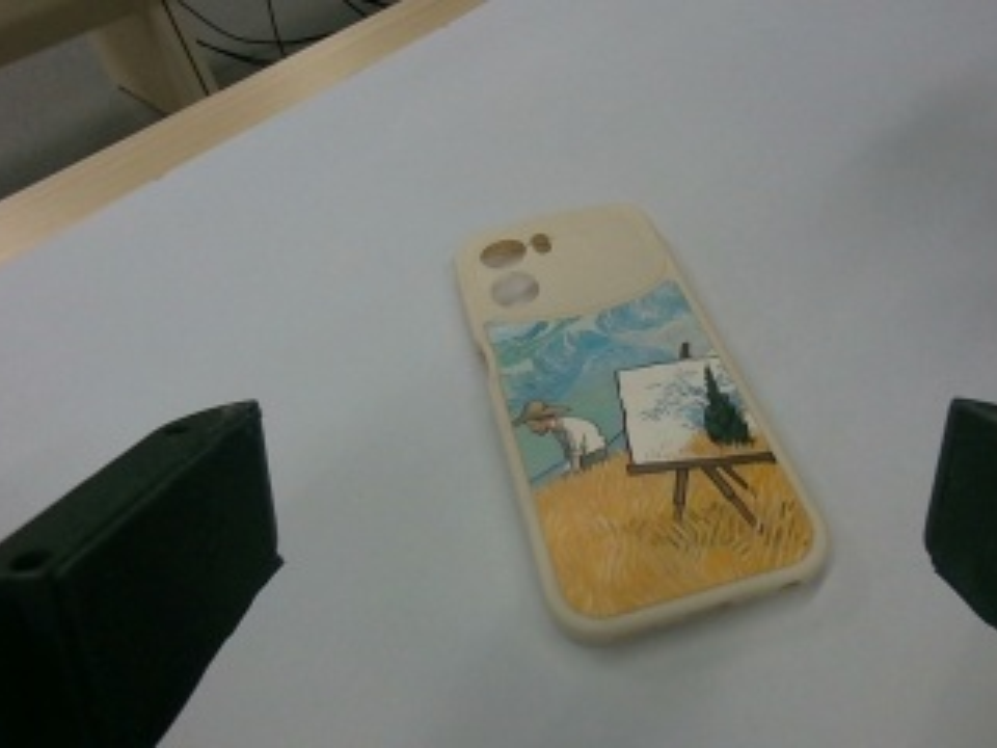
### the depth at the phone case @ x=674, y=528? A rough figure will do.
7 inches

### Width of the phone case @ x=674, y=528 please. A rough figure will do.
3 inches

